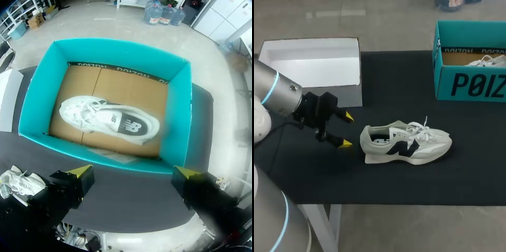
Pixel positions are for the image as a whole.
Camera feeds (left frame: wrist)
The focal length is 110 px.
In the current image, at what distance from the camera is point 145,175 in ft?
1.129

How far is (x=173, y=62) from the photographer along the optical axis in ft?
0.811

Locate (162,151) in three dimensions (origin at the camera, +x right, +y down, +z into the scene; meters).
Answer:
(0.115, 0.080, 0.326)

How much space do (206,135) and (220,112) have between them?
15.7 centimetres

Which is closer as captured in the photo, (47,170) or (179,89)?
(179,89)

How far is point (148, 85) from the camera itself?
364 mm

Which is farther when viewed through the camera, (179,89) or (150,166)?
(179,89)

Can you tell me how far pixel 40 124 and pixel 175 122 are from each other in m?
0.405

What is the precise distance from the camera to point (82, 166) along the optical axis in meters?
0.334

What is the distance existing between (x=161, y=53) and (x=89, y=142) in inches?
13.04

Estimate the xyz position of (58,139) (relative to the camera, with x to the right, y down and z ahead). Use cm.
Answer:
(-21.1, 4.2, 29.6)

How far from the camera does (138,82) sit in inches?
14.30

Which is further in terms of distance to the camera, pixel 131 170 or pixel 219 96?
pixel 219 96

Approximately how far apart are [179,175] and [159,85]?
1.134 feet

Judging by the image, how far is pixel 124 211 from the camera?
0.328 metres

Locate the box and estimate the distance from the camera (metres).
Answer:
[175,120], 0.284 metres

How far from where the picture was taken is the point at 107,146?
34.2cm

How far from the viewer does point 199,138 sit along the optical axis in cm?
37.0
